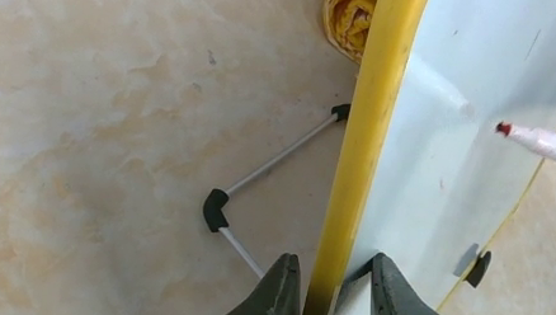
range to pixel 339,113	40.6 centimetres
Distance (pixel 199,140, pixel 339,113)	11.8 centimetres
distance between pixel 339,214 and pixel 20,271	19.9 centimetres
